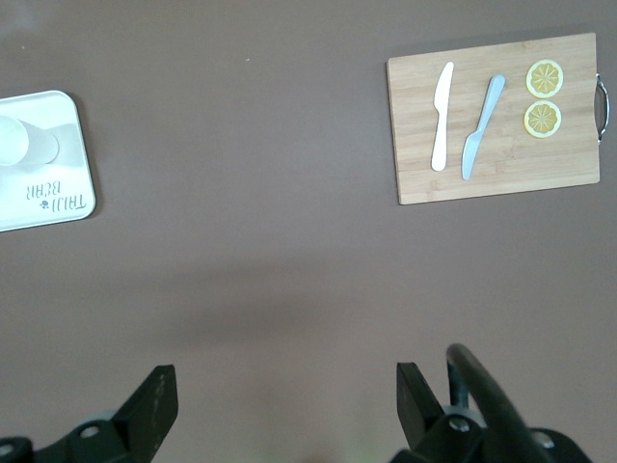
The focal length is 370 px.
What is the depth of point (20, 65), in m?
0.63
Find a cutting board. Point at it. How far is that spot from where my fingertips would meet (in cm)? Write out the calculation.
Where the fingertips would meet: pixel (286, 368), depth ≈ 16.4 cm
Cutting board: pixel (494, 116), depth ≈ 60.8 cm
Forward = object depth − fingertip depth = 60.8 − 16.4 = 44.4 cm
Right of the fingertips ≈ 31.1 cm
Down from the fingertips ≈ -25.1 cm
Distance = √(forward² + right² + down²) = √(44.4² + 31.1² + (-25.1)²) = 59.7 cm
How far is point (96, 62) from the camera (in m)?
0.63
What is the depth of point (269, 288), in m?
0.66
